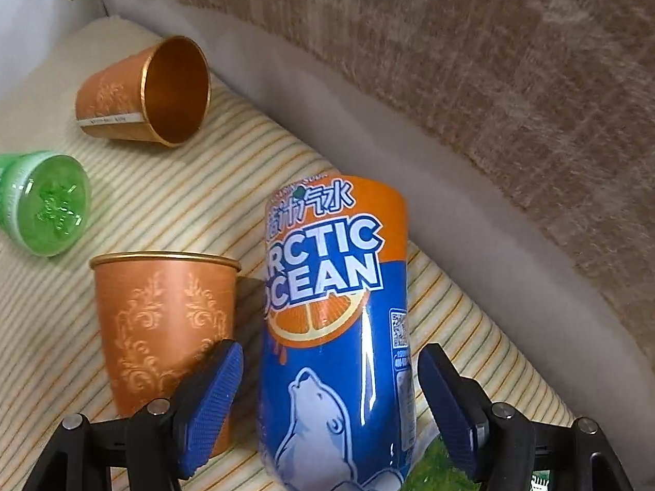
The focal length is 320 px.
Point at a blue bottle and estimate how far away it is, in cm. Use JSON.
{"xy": [335, 340], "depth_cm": 10.4}
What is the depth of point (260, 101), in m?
0.231
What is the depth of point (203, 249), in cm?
18.0
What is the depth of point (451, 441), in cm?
7.3
